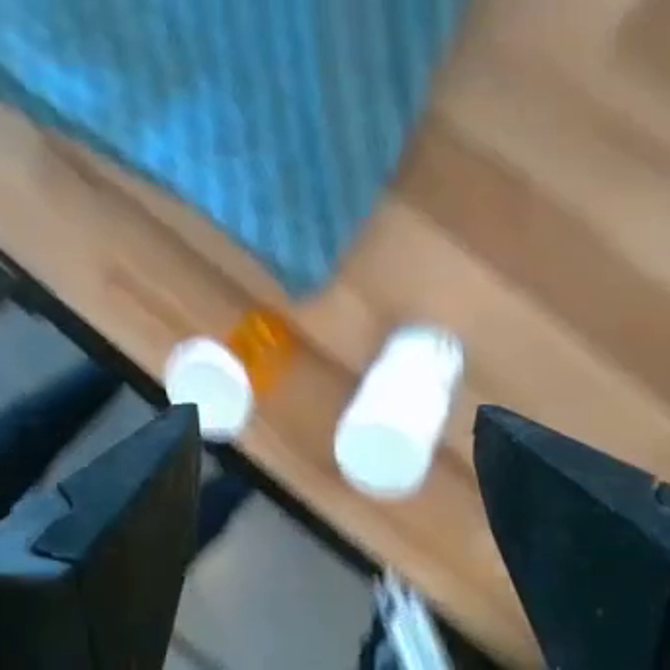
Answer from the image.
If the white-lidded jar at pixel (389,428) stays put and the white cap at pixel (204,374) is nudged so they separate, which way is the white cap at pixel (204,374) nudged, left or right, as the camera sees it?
left

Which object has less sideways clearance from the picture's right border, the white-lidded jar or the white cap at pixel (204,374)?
the white-lidded jar

